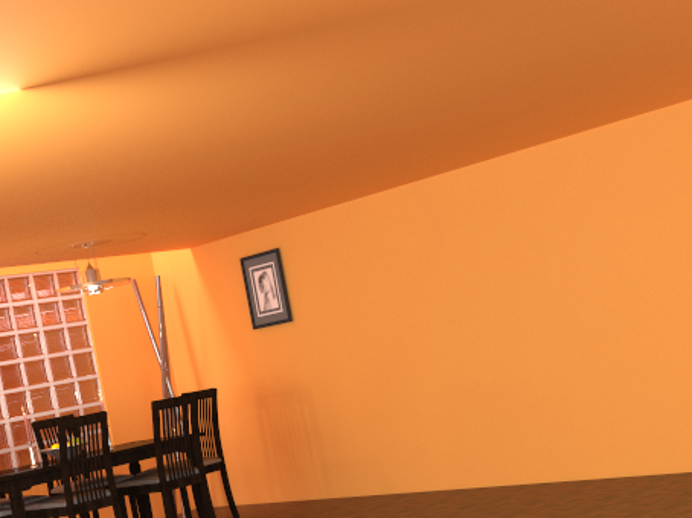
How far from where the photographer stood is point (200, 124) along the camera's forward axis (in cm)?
457

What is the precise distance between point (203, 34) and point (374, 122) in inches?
74.6

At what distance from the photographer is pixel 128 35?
3269 millimetres

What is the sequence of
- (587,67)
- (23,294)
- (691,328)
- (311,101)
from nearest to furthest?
(311,101)
(587,67)
(691,328)
(23,294)

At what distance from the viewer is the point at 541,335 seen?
6.97 meters

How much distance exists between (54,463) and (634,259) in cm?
310

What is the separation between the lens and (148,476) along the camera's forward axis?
23.1ft

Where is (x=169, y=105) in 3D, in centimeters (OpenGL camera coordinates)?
(-54, 46, -418)

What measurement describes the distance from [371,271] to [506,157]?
1.16m

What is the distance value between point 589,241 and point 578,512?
4.96ft

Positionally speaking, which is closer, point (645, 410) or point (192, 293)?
point (645, 410)

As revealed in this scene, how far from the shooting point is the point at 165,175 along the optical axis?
556cm

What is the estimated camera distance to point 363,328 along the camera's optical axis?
25.7ft

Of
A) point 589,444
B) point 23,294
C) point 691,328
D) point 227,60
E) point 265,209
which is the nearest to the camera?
point 227,60

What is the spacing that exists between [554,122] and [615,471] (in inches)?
71.0

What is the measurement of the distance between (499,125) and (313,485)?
3162 millimetres

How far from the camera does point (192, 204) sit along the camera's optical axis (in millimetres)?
6660

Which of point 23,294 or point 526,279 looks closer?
point 526,279

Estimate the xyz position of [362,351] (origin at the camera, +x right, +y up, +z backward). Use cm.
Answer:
(9, -54, -787)

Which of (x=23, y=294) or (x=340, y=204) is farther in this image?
(x=23, y=294)

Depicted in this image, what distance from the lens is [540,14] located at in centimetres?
390

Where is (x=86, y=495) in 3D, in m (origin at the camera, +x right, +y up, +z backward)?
(-1.29, -1.17, -6.61)

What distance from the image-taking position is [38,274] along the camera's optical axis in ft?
28.0
